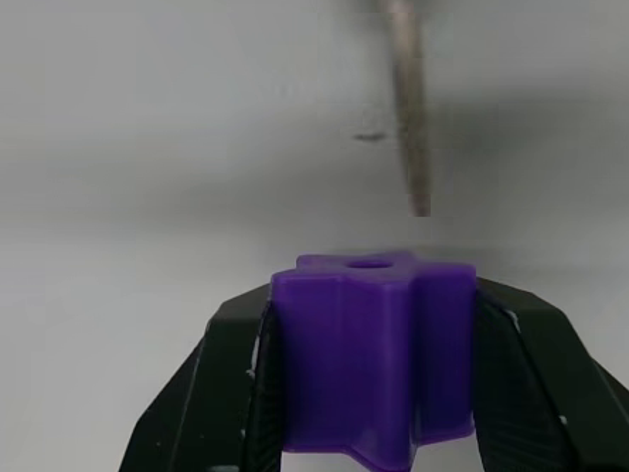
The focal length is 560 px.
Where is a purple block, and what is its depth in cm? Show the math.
Pixel: (376, 326)
Edge pixels: (285, 366), (469, 366)
Apparent size = 469 - 285 = 184 px
Actual size ≈ 2.8 cm
Depth = focal length × actual size / apparent size = 560 × 2.8 / 184 = 8.5 cm
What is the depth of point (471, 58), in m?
0.11
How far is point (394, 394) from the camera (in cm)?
7.8
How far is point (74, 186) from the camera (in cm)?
11.7
